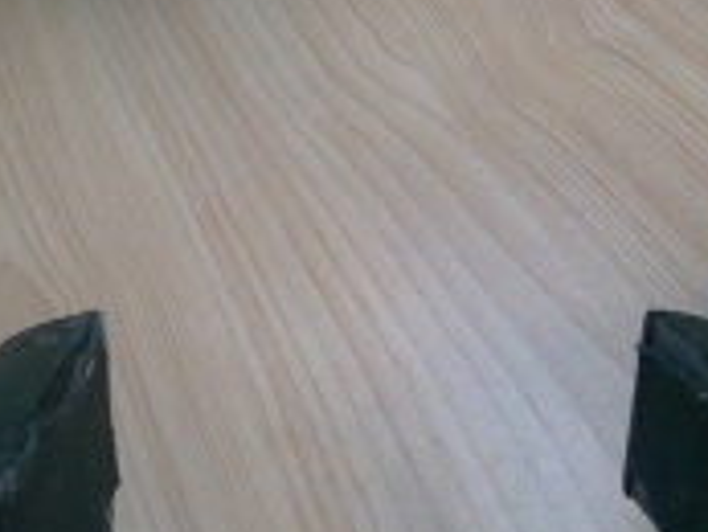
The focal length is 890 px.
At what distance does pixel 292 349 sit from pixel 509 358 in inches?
1.98

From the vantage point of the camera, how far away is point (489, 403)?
0.19m

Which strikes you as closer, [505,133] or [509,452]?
[509,452]

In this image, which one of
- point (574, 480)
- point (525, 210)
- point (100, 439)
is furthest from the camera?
point (525, 210)

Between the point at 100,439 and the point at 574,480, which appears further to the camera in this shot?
the point at 574,480

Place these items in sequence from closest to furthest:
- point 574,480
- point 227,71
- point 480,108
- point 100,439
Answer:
point 100,439, point 574,480, point 480,108, point 227,71

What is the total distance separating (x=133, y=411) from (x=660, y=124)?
15.2cm

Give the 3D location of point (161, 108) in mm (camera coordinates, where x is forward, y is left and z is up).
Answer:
(272, 59, 48)

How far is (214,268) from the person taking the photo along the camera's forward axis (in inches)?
9.04

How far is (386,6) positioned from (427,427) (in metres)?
0.15

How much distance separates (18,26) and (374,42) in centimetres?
13.1

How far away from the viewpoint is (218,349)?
0.21 metres

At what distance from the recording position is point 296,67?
0.28 m

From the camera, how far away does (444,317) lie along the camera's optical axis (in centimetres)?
21.0

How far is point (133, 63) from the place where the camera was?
0.29 m

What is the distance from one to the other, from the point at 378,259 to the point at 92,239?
0.08m

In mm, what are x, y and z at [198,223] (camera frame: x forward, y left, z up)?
(241, 42, 11)

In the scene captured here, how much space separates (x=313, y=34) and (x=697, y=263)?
13.8cm

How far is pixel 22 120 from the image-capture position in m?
0.28

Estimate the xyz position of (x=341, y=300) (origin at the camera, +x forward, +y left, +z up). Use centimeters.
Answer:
(21.7, 0.3, -0.9)

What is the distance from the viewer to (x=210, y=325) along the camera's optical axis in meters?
0.22

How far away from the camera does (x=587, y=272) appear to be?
0.695 feet

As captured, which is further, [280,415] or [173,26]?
[173,26]
